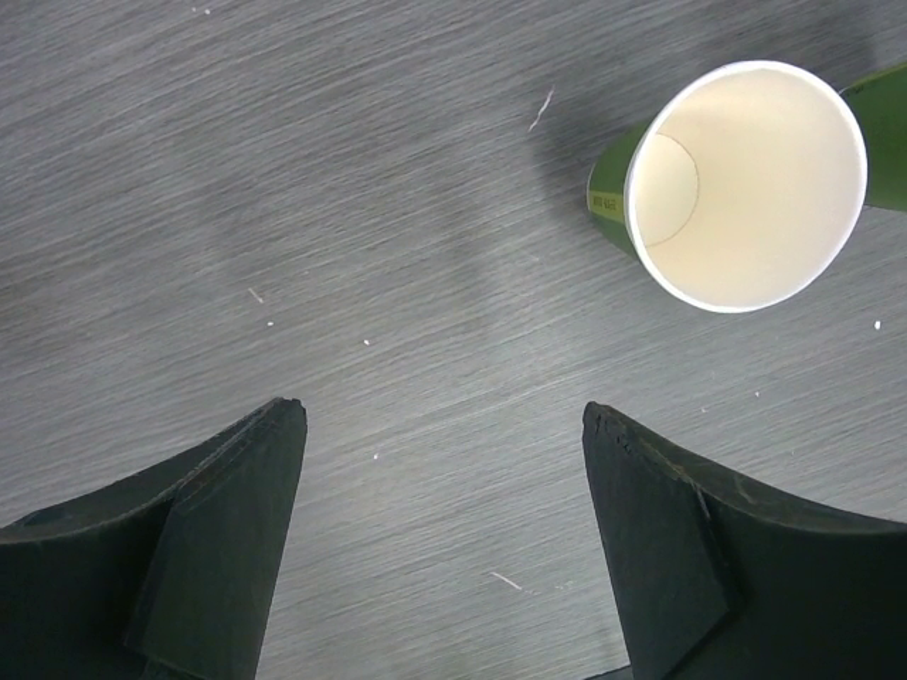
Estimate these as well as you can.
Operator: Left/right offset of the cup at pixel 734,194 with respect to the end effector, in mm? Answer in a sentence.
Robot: The sideways correction needed to align the end effector with the cup at pixel 734,194 is 142 millimeters right.
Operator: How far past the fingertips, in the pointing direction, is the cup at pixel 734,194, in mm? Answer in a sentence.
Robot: Along the tool axis, the cup at pixel 734,194 sits beyond the tool tip by 147 millimeters.
